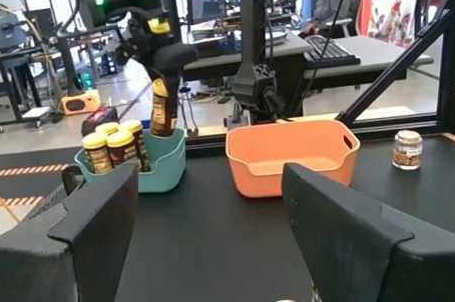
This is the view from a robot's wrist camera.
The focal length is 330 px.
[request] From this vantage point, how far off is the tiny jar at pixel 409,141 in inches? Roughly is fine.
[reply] 21 in.
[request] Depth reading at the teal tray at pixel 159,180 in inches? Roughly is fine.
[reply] 23 in.
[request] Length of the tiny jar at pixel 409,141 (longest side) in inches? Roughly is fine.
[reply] 3 in.
